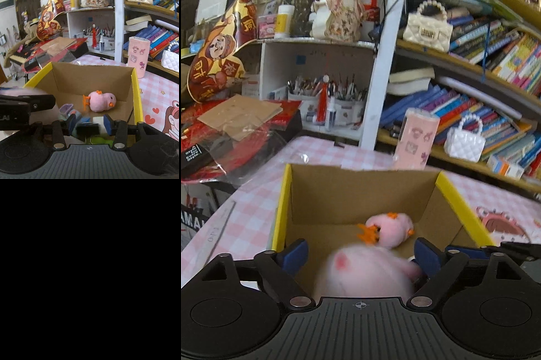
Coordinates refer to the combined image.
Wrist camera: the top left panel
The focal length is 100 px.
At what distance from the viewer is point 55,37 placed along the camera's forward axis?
2.586ft

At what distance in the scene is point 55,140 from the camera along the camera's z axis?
0.196 ft

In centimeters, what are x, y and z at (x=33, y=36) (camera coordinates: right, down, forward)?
(-59.0, -56.6, 86.7)

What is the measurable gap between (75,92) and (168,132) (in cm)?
31.4

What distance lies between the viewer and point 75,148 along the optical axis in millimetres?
53

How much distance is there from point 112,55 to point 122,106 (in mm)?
413

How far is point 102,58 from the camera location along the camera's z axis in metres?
0.555

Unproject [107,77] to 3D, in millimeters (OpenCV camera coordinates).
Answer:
(47, -30, 264)

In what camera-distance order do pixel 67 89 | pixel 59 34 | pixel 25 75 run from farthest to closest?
pixel 25 75
pixel 59 34
pixel 67 89

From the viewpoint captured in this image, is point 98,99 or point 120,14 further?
point 120,14

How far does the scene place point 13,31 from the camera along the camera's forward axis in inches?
61.87

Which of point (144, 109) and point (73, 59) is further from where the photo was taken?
point (73, 59)

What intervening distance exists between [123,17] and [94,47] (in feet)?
1.071

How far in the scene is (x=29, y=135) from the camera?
6.4 centimetres

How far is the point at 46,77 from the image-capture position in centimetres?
27.2

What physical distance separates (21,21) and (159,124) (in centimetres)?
253.3

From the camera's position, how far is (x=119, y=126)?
80mm

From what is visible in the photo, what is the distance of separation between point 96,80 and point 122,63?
0.304 meters

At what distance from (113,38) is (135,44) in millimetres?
354

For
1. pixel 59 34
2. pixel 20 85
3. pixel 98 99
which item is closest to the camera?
pixel 98 99

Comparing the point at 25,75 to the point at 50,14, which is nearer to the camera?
the point at 50,14

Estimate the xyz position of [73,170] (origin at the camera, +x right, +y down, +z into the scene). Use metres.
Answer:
(-0.008, 0.038, 0.037)

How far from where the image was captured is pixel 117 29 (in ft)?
1.415
